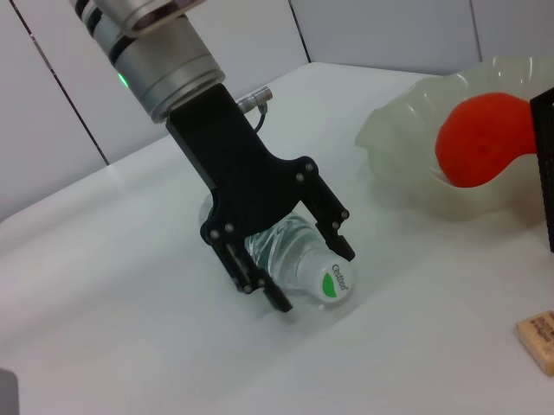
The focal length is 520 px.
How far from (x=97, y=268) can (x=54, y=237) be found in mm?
156

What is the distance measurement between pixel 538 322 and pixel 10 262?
24.27 inches

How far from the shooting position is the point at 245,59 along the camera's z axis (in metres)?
0.927

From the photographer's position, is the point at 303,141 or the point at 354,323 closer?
the point at 354,323

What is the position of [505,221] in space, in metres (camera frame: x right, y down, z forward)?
(0.166, 0.010, 0.393)

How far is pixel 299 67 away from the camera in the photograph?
3.177 feet

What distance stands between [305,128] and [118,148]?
0.365 metres

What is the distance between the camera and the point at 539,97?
0.972 ft

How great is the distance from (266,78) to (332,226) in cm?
63.7

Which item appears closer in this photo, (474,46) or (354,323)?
(354,323)

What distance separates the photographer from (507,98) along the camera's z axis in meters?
0.405

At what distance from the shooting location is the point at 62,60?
811 millimetres

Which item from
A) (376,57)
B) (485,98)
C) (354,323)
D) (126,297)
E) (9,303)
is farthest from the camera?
(376,57)

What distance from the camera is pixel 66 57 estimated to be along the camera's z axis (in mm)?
812

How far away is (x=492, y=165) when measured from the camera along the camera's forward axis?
401 mm

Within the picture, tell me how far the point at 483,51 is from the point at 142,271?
1.472 feet

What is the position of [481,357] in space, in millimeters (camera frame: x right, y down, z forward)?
(113, 85, 301)

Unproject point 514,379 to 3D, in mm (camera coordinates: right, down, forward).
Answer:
(123, 91, 282)

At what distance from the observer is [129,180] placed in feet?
2.555

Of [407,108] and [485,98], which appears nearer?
[485,98]

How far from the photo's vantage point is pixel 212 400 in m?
0.347

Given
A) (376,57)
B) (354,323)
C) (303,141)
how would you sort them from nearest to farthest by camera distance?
(354,323) → (303,141) → (376,57)

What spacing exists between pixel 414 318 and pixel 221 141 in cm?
16.9
